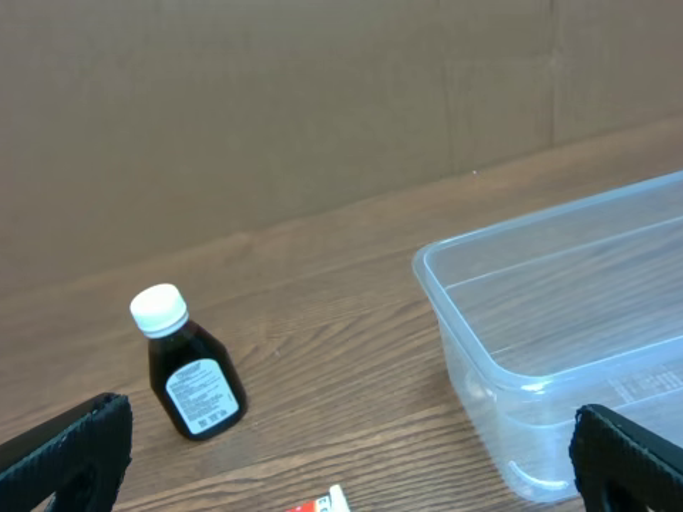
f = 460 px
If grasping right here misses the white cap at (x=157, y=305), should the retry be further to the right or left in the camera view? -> left
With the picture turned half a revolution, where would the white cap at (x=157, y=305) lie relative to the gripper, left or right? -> right
